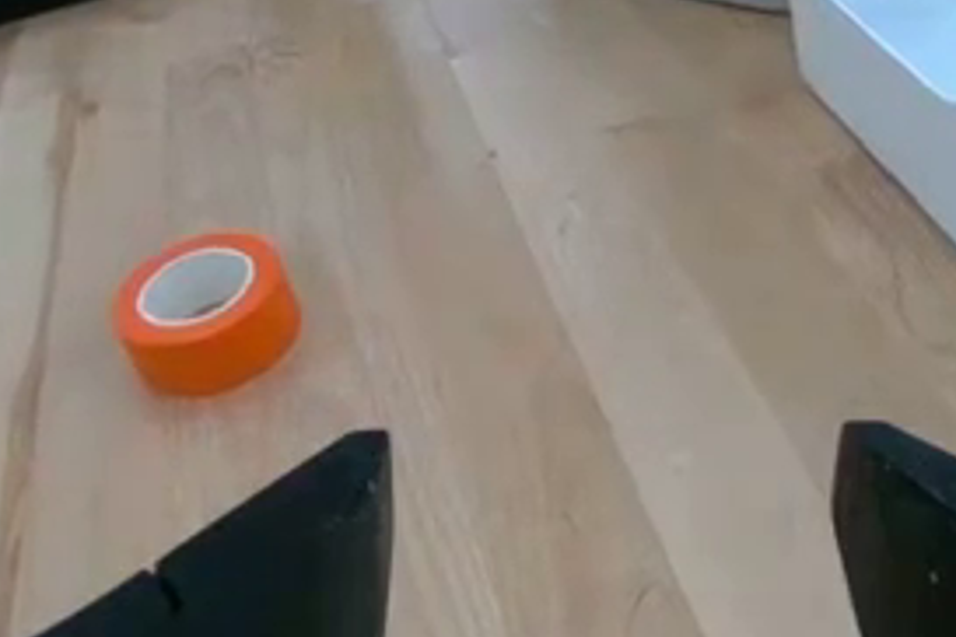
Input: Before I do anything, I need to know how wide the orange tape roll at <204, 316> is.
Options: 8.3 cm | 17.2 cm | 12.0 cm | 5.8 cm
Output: 5.8 cm
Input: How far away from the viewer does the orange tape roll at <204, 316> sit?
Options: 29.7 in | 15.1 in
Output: 15.1 in
